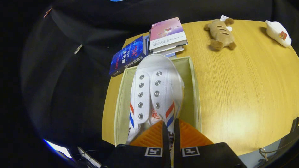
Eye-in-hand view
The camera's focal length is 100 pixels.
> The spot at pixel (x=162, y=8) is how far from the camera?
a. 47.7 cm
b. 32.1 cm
a. 47.7 cm
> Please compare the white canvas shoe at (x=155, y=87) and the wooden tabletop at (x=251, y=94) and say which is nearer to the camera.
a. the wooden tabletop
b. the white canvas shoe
b. the white canvas shoe
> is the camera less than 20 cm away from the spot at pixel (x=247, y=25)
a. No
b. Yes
a. No
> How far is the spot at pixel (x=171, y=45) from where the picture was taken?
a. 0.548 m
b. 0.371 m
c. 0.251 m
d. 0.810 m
b. 0.371 m
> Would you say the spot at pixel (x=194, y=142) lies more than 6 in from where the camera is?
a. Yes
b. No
b. No
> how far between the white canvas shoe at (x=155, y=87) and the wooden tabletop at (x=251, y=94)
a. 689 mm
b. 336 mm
b. 336 mm
